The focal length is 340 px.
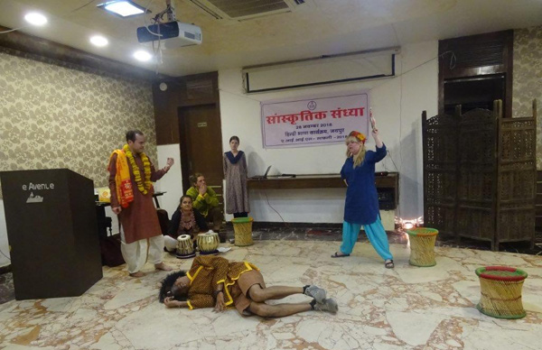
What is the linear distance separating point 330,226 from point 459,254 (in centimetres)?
208

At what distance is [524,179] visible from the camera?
3.83 metres

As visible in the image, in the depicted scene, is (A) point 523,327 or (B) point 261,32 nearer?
(A) point 523,327

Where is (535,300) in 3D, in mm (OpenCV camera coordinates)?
(2003, 956, 2611)

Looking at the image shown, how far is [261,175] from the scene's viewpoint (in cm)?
580

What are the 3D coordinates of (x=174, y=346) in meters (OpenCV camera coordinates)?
(-0.63, 1.13, 2.26)

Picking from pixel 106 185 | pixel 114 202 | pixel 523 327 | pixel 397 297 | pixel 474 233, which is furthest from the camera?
pixel 106 185

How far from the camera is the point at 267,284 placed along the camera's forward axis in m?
3.21

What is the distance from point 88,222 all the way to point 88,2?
6.82 ft

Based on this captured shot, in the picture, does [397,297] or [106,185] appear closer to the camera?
[397,297]

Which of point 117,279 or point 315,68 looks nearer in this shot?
point 117,279

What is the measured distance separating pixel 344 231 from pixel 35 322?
9.71 feet

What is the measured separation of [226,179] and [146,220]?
206 cm

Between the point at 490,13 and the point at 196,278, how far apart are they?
4201 millimetres

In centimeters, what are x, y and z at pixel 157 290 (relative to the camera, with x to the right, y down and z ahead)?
(-108, 109, 327)

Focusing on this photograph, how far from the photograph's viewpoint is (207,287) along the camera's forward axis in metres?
2.75

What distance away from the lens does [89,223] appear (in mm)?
3477

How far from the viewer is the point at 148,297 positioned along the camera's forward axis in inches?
123

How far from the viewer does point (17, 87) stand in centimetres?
405

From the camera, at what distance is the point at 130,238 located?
351 cm

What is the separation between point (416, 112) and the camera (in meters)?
4.97

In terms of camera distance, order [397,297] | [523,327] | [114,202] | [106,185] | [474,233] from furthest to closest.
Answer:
[106,185] → [474,233] → [114,202] → [397,297] → [523,327]

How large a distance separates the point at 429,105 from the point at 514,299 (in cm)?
321
